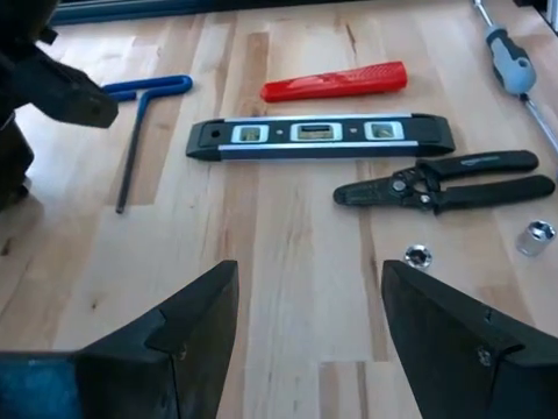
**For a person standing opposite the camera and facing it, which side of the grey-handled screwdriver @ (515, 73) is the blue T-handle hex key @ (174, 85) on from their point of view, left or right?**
Right

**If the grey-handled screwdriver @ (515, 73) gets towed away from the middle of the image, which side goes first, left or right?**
Right

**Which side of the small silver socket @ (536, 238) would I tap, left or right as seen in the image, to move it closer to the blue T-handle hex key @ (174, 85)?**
Right

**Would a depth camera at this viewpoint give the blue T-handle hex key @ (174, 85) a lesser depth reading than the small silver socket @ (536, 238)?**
No

